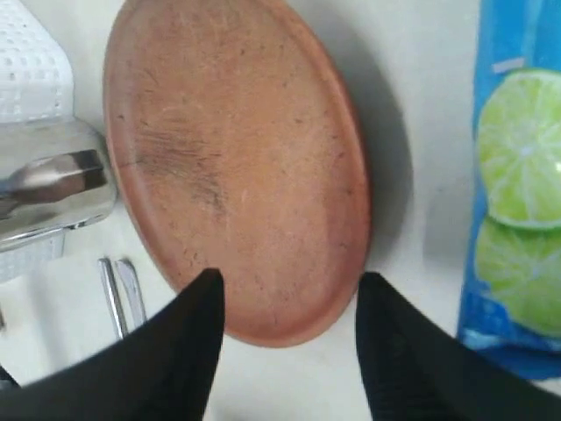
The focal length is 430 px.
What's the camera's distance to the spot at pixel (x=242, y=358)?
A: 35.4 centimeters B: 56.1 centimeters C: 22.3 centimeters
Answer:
C
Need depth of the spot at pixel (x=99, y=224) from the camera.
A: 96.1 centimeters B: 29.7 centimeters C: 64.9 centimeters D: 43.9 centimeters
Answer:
B
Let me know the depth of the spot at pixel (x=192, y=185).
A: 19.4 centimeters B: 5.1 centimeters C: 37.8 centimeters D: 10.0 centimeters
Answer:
A
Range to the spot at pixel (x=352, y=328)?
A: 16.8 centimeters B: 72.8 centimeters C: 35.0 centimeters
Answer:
A
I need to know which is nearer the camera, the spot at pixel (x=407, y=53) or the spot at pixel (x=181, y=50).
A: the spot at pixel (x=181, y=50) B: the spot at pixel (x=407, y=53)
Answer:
B
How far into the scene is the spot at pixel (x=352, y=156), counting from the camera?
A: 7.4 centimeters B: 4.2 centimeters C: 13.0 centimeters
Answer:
C
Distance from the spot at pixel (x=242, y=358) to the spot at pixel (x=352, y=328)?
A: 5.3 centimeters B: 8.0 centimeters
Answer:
B
